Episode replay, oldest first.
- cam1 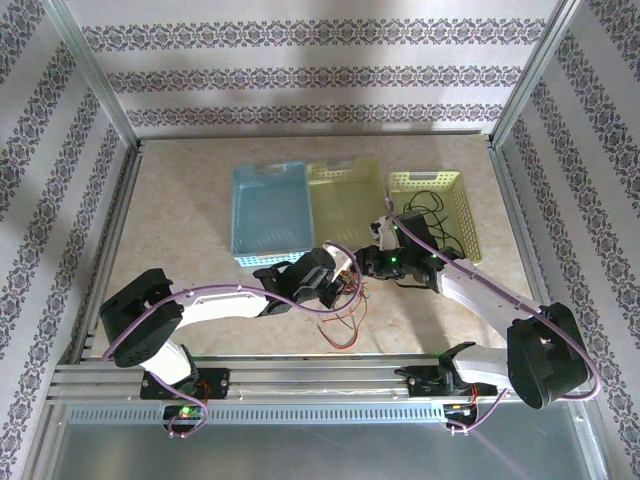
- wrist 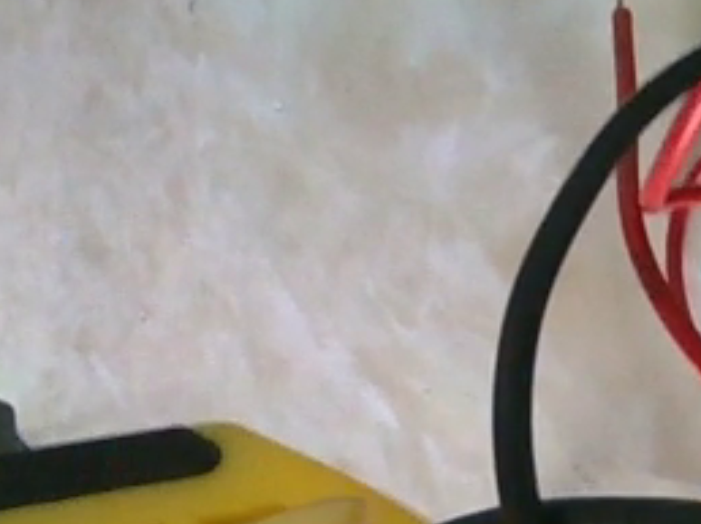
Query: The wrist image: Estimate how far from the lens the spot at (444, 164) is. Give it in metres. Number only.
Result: 0.251
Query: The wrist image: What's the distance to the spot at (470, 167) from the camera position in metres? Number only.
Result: 0.243
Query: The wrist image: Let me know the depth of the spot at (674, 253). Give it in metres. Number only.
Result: 0.198
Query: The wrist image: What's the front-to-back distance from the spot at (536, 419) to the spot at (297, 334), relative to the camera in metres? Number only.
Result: 0.070
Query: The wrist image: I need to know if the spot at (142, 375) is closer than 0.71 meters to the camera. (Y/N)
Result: Y
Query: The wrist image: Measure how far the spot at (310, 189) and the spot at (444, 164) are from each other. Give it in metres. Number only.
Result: 0.054
